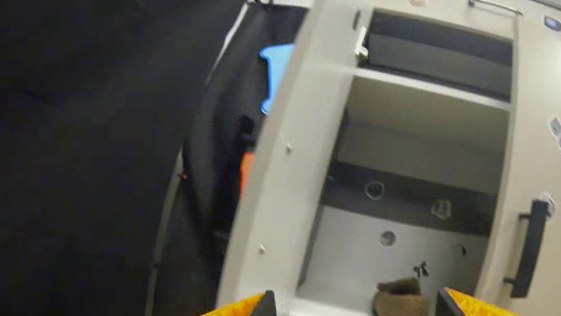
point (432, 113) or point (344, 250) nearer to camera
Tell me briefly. point (432, 113)
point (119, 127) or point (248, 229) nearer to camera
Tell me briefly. point (248, 229)
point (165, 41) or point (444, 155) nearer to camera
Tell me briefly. point (444, 155)
